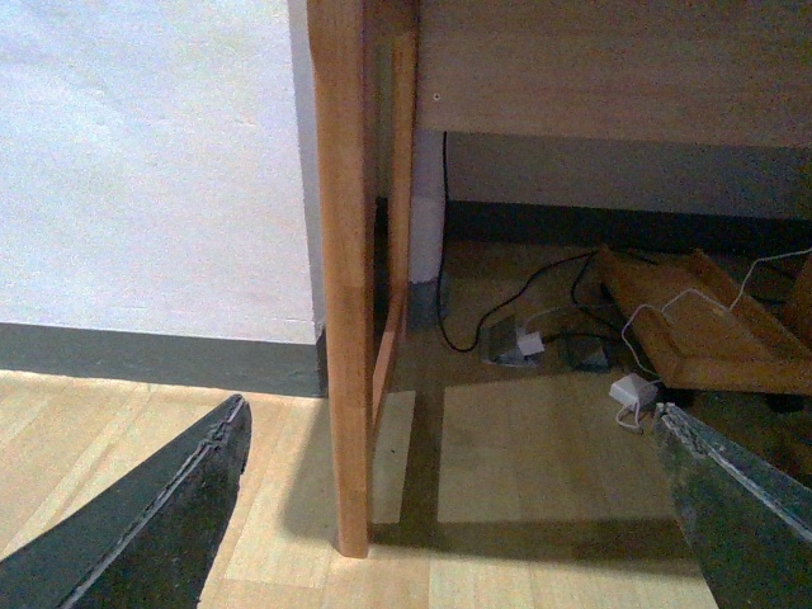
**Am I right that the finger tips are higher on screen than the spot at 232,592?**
Yes.

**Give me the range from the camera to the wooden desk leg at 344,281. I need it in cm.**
41.4 centimeters.

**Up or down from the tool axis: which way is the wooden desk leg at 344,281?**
Down.

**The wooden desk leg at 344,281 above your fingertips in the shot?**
Yes.

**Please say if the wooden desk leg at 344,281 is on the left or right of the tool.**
Left.

